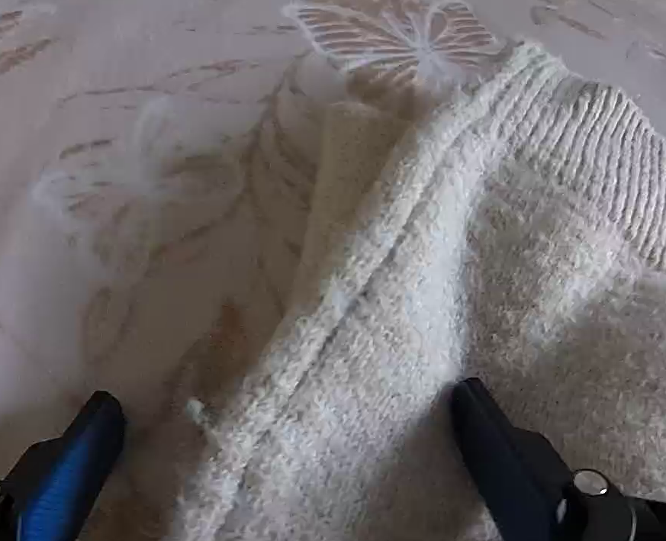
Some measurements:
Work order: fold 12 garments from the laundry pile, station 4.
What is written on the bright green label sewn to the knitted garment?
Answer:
No green label can be seen on the knitted garment.
Depth of the spot at pixel (309,43) from the viewer? Round it. Write numbers in words.
Answer:
eight inches
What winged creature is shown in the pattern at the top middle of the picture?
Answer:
A butterfly
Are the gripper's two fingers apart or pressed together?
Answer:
Spread apart
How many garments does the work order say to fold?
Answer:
12 garments
Range to the cream knitted sweater at (551,317)? Round it. Write numbers in words.
Answer:
five inches
